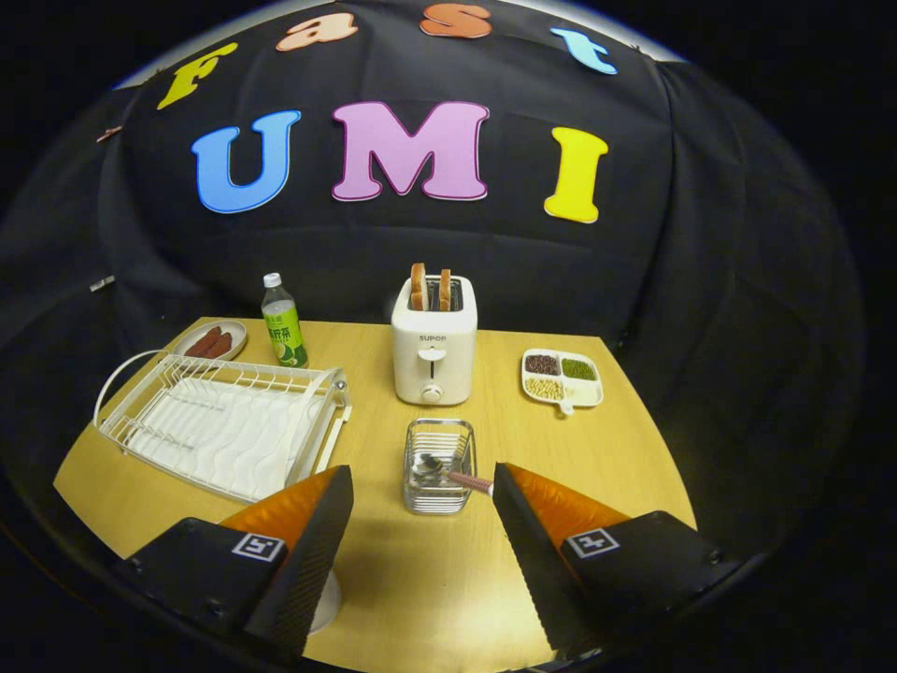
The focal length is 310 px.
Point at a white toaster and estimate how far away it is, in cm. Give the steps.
Pixel: (433, 333)
Edge pixels: (392, 340), (475, 340)
Size in pixels = 475 − 392 = 83 px
True size ≈ 11.2 cm
Depth = focal length × true size ÷ size in pixels = 310 × 11.2 ÷ 83 = 41.8 cm
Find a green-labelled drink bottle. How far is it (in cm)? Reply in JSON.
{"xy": [279, 309], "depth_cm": 46.5}
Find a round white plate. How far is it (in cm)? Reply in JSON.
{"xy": [229, 325], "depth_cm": 64.9}
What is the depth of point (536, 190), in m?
0.58
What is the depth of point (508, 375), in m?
0.54
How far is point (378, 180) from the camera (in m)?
0.56
